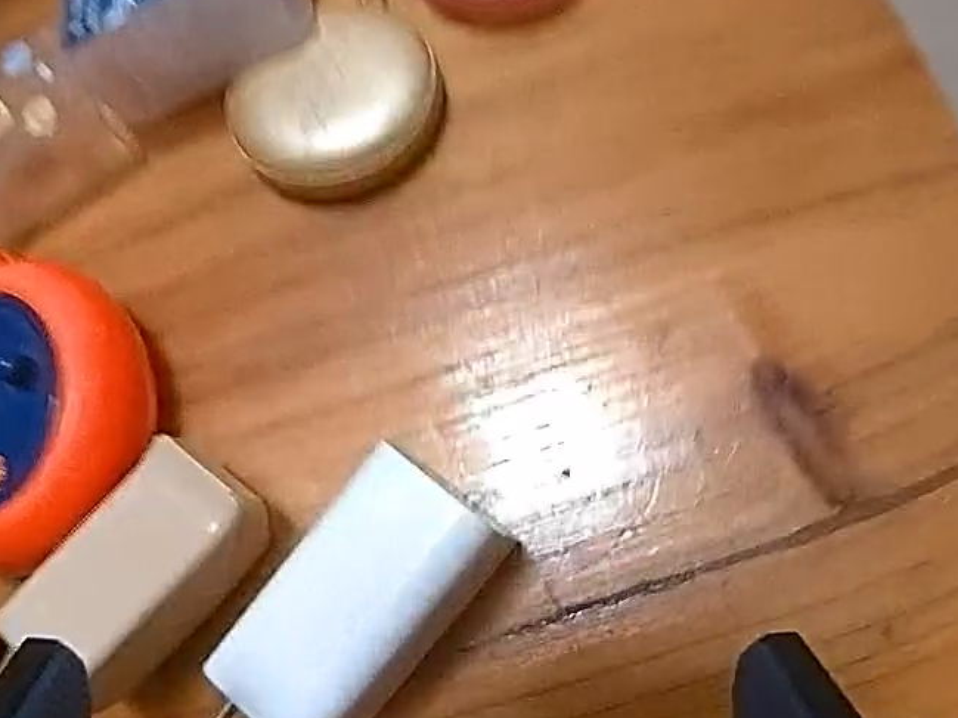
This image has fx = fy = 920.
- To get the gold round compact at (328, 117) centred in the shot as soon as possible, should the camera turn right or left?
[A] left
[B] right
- A
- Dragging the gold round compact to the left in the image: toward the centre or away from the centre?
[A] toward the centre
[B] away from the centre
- B
